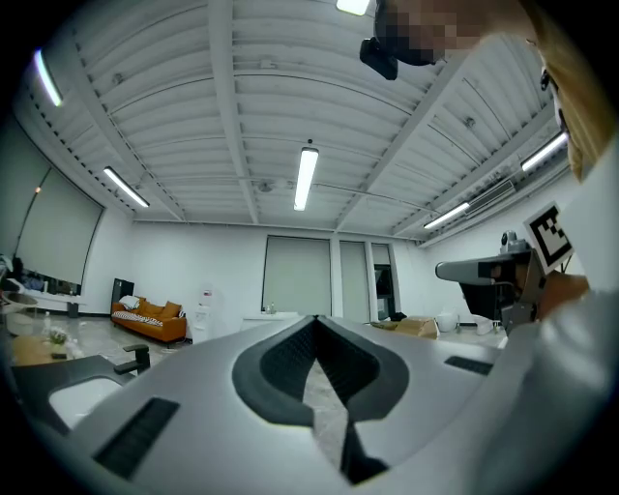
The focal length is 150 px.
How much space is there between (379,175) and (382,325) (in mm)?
2616

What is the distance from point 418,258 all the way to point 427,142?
351.7 cm

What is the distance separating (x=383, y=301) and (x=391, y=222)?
2053 millimetres

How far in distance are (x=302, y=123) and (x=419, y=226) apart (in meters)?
3.759

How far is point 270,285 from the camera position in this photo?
296.1cm

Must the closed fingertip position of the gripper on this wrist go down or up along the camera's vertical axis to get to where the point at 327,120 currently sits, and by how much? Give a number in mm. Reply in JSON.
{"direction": "up", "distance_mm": 1378}

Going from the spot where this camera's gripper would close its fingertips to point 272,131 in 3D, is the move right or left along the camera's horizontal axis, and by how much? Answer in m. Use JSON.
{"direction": "left", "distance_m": 0.469}

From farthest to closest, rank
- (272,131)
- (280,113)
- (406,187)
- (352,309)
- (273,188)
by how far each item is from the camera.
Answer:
(352,309) > (406,187) > (273,188) > (272,131) > (280,113)

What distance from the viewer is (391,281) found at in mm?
3697

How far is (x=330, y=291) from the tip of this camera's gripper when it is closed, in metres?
3.285

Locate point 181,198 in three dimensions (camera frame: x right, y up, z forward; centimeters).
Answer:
(-263.9, 94.1, 225.6)

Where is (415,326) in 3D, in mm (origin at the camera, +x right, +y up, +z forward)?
(1652, -1312, 1903)

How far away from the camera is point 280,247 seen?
3.293 meters

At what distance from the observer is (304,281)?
3160mm

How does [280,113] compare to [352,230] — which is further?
[352,230]

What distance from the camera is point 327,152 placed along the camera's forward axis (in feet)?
5.439

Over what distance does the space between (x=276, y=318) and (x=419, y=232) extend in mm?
4337

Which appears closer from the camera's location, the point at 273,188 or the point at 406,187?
the point at 273,188

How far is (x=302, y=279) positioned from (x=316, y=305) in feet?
2.099

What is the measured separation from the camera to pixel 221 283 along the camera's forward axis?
266.3 cm

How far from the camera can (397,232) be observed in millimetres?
3485

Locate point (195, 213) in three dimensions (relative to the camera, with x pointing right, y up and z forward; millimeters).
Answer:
(-2687, 744, 2773)

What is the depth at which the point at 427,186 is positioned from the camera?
207.9cm

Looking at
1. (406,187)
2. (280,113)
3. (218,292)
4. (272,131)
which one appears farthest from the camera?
(218,292)

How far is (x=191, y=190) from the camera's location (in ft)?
6.892

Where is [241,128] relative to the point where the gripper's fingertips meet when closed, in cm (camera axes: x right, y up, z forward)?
(-80.9, 136.5, 115.5)
